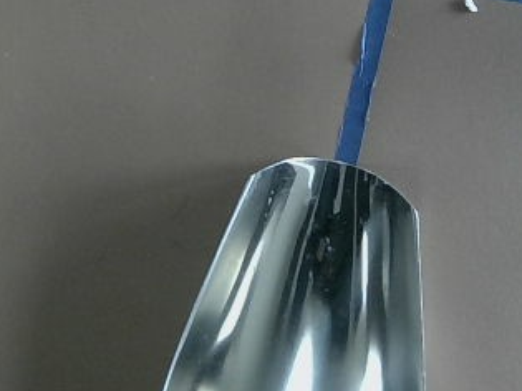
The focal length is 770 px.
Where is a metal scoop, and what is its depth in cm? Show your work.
Pixel: (294, 388)
Edges: (186, 328), (421, 328)
Size in pixels = 421 − 186 = 235 px
True size ≈ 9.3 cm
Depth = focal length × true size / size in pixels = 770 × 9.3 / 235 = 30.5 cm
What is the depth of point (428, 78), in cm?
33.3
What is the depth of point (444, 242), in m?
0.329
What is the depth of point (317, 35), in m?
0.333
